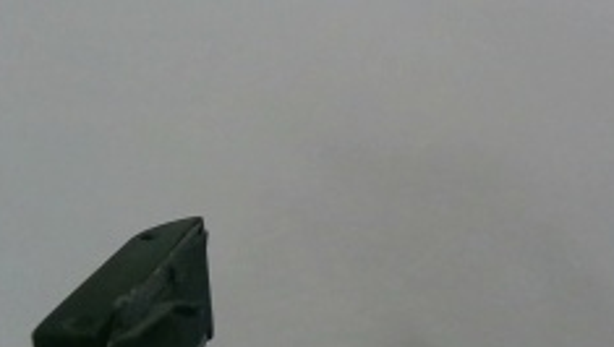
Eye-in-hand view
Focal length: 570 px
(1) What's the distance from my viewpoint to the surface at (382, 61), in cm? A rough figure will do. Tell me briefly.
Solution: Maybe 21 cm.
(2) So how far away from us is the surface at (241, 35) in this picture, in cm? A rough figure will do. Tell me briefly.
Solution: Approximately 22 cm.
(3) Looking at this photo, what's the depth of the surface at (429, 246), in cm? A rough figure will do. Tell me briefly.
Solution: Roughly 16 cm from the viewpoint.
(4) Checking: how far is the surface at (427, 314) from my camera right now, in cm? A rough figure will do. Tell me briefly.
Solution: Around 14 cm.
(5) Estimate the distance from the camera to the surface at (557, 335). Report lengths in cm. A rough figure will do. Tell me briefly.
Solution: Somewhere near 14 cm.
